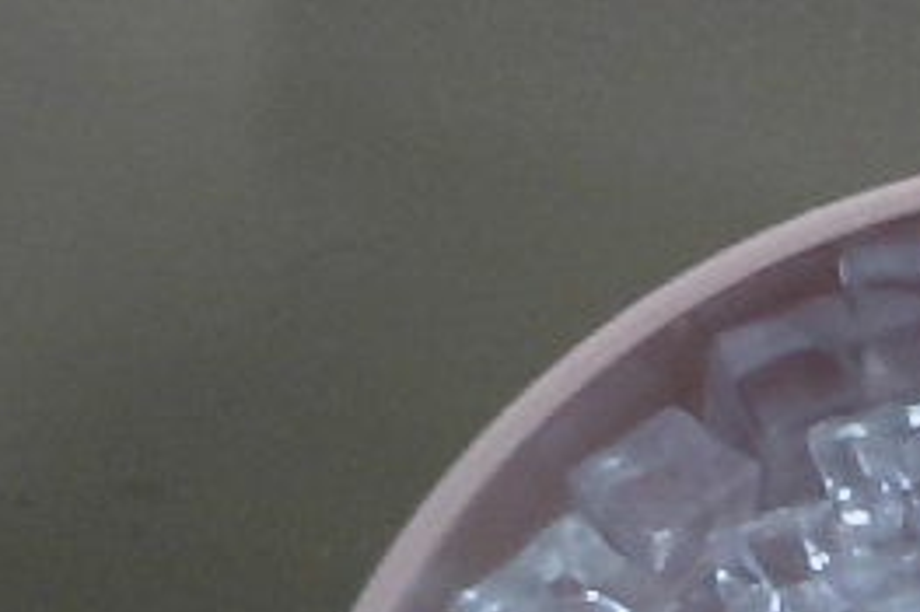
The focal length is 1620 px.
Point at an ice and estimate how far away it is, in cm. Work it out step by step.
Position in the image: (666, 484)
Edge pixels: (609, 542), (713, 439)
Size in pixels = sqrt((713 - 609)^2 + (542 - 439)^2) = 146 px
True size: about 2.1 cm
Depth = focal length * true size / size in pixels = 1620 * 2.1 / 146 = 23.3 cm
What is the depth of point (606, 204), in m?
0.281
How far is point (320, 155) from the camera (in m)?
0.281
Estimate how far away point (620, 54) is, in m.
0.281
